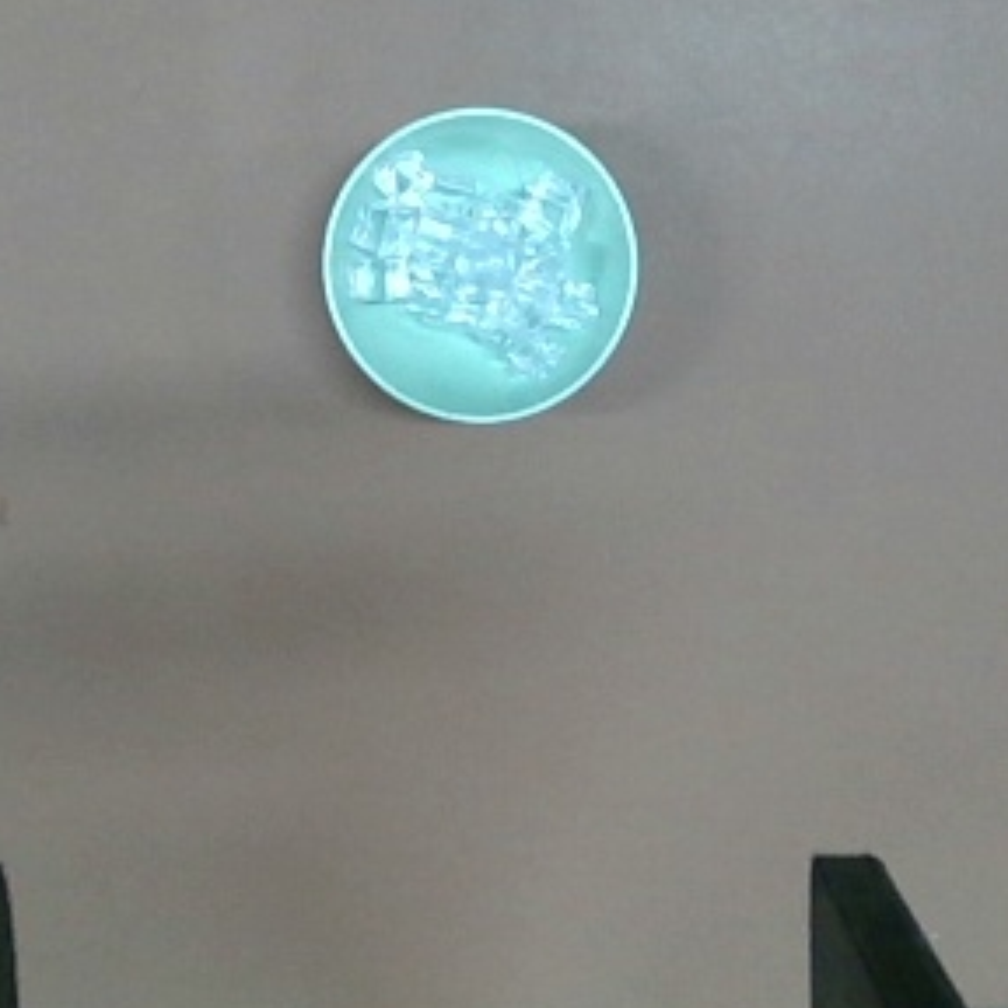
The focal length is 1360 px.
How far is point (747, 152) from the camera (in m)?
0.62
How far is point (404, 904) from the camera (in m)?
0.69
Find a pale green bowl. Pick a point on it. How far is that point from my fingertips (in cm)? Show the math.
Where the fingertips would meet: at (412, 883), depth: about 16.4 cm
Pale green bowl: at (418, 365), depth: about 60.8 cm
Forward = object depth - fingertip depth = 60.8 - 16.4 = 44.4 cm
Right of the fingertips: about -2.6 cm
Down from the fingertips: about -7.1 cm
Total distance = sqrt(forward^2 + right^2 + down^2) = sqrt(44.4^2 + (-2.6)^2 + (-7.1)^2) = 45.0 cm
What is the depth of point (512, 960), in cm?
69.1
